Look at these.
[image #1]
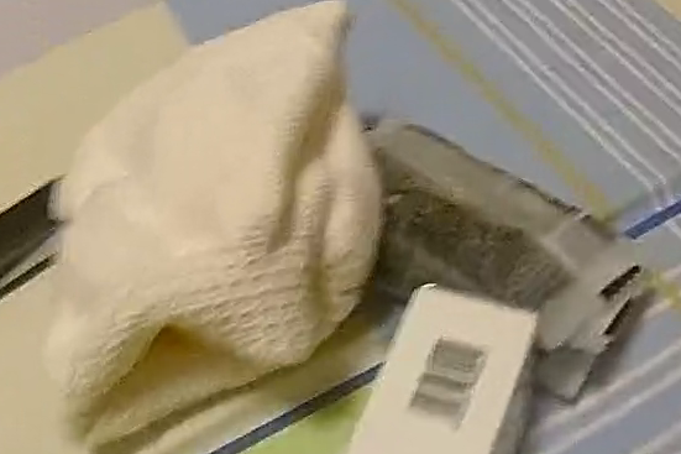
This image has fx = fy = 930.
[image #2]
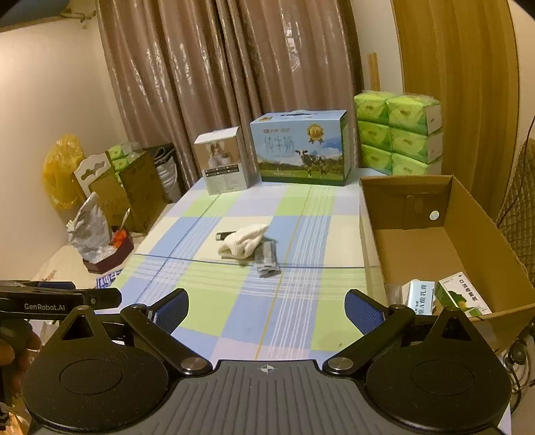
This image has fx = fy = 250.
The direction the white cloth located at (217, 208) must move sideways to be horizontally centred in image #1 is right.
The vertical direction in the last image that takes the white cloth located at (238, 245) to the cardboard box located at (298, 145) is up.
